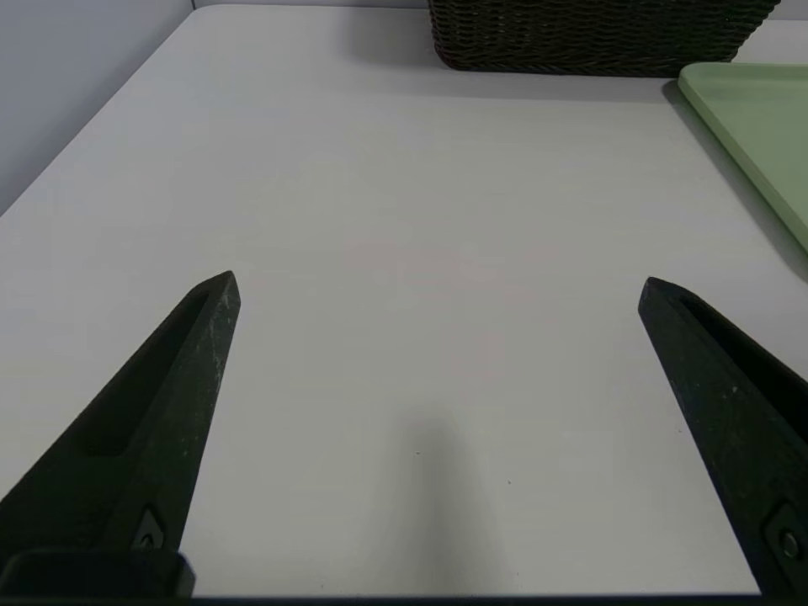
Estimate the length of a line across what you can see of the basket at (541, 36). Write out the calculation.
Physical size ≈ 23.7 cm
Edge pixels: (434, 38), (746, 38)
Size in the image = 746 - 434 = 312 px
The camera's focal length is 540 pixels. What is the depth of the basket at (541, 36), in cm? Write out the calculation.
Depth = focal length × physical size / size in the image = 540 × 23.7 / 312 = 41.0 cm
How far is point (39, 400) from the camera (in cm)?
20.8
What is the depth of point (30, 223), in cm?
28.9
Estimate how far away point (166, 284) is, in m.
0.256
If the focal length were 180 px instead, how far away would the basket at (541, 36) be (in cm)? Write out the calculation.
Depth = focal length × physical size / size in the image = 180 × 23.7 / 312 = 13.7 cm
